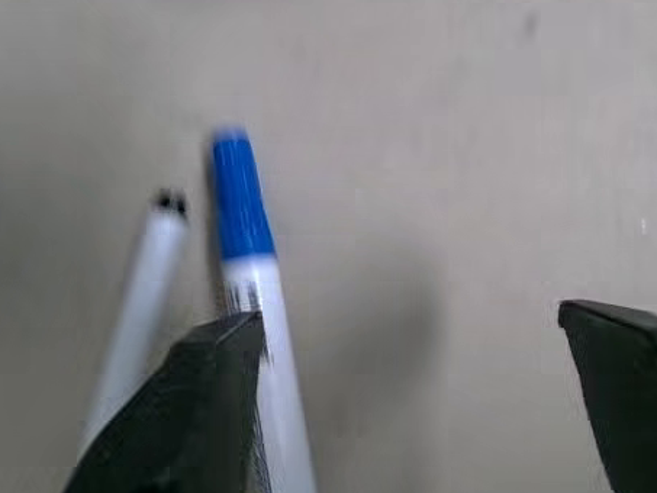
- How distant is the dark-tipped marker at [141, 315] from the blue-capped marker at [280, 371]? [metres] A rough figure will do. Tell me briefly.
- Looks like 0.04 metres.
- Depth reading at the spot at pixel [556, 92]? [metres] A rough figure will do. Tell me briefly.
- Estimated at 0.15 metres.
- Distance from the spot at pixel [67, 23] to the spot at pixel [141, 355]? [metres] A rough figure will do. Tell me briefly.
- Approximately 0.09 metres.
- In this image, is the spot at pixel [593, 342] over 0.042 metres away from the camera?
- Yes.
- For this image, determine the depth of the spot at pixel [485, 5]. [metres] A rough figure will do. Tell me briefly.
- That's 0.15 metres.
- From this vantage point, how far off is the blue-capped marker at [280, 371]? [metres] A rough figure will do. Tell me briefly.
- It's about 0.13 metres away.
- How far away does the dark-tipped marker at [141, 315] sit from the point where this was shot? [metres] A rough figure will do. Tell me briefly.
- 0.14 metres, roughly.
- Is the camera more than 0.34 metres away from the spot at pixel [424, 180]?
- No.
